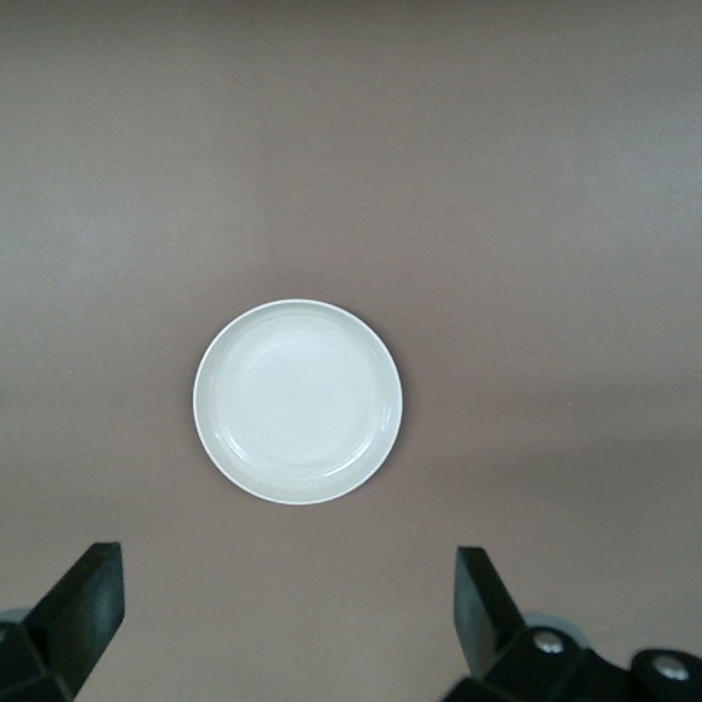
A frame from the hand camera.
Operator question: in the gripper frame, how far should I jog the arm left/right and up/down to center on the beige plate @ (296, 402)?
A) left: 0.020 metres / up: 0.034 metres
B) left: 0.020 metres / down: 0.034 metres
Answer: B) left: 0.020 metres / down: 0.034 metres
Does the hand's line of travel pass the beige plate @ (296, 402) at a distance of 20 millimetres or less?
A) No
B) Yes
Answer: A) No
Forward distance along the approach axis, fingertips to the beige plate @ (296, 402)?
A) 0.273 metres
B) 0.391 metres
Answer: B) 0.391 metres
